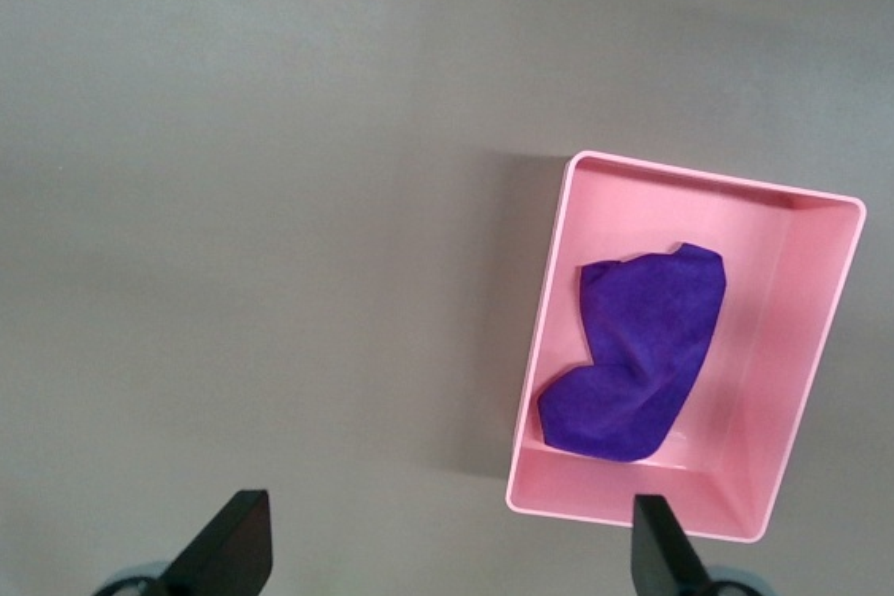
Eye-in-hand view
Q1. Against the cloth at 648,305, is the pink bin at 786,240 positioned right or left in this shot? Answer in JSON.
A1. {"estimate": "right"}

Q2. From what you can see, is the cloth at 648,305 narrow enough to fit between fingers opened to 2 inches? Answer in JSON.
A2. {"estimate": false}

